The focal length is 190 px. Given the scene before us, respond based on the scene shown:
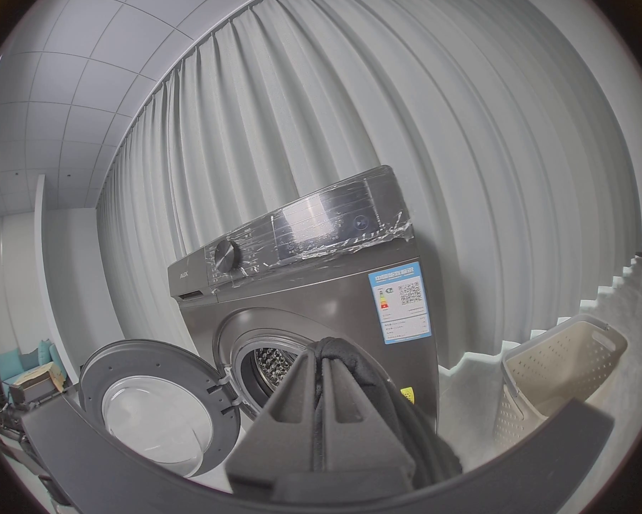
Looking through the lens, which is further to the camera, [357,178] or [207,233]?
[207,233]

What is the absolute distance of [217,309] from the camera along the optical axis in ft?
1.20

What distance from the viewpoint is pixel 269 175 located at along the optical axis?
83.4 centimetres

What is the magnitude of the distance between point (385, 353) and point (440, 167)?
2.587 feet

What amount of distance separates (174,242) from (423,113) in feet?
5.56

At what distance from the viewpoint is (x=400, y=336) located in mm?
243

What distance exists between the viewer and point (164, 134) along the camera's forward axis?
1.10 meters

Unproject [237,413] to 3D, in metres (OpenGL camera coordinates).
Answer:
(-0.232, -0.443, -0.393)

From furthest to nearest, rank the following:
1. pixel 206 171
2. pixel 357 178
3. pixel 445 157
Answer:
pixel 206 171 → pixel 445 157 → pixel 357 178

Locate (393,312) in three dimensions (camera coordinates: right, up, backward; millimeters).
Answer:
(101, -76, -241)

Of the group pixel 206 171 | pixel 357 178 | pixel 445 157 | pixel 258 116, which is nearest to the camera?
pixel 357 178

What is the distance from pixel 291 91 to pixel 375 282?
1.05 m

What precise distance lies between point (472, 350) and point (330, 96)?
1418 mm

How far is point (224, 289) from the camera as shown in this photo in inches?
13.41

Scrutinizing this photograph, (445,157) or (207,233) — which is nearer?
(445,157)

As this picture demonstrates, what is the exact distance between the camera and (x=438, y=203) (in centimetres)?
67.7

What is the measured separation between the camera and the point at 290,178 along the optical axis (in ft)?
2.87

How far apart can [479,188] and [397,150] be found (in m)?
0.38

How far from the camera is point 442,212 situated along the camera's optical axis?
2.240 feet

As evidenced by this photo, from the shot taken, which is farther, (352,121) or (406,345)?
(352,121)

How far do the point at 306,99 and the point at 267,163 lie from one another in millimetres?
411

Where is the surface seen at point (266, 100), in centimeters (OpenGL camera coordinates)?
(-31.2, 90.8, -83.9)

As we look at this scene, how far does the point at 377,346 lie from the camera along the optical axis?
25.8 cm
